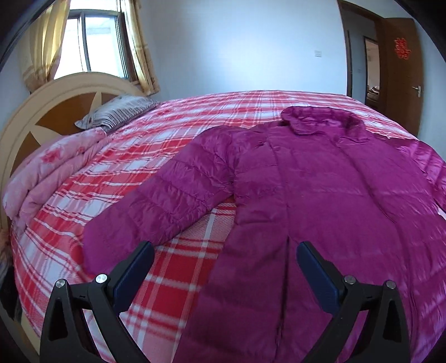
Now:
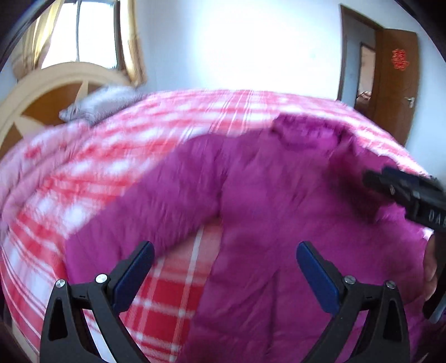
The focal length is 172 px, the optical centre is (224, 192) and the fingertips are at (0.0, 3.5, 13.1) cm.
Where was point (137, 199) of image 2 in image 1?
[154, 187]
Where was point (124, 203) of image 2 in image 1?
[141, 192]
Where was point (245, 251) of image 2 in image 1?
[257, 225]
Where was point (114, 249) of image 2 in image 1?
[131, 231]
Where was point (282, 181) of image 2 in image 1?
[291, 165]
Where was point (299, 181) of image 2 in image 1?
[307, 163]
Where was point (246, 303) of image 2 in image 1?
[256, 275]
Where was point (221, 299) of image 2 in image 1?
[231, 270]
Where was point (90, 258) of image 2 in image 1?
[107, 241]
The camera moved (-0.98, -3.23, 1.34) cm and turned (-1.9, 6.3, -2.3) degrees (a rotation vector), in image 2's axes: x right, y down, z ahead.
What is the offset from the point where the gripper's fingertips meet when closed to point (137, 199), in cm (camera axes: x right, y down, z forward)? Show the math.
Same point in image 1: (154, 187)
Lens distortion: small
With the camera's turn undone = (154, 187) rotated by (1.9, -6.3, 2.3) degrees = (131, 178)
Parallax in y = 178 - 199 = -21 px
Pixels from centre = 178 - 192 = -14 px
Depth = (focal length * move down - pixels from centre * move ahead) / parallax = (172 * (-3.23) - (-14) * 1.34) / (-21) = (-555.56 - (-18.76)) / (-21) = -536.8 / (-21) = 25.6 cm
Right of the camera: about -14.3 cm
Down from the camera: about 1.1 cm
Offset = (right, down, depth) - fingertips = (-14.3, 1.1, 25.6) - (0.0, 3.5, 13.1) = (-14.3, -2.4, 12.5) cm
Between the fingers? no
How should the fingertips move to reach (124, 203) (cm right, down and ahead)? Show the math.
Same point in image 1: (141, 192)
Lens distortion: too large to triangulate
Estimated depth: about 23.9 cm
Right of the camera: about -15.8 cm
Down from the camera: about 1.8 cm
Offset = (right, down, depth) - fingertips = (-15.8, 1.8, 23.9) - (0.0, 3.5, 13.1) = (-15.8, -1.7, 10.8) cm
Between the fingers? no
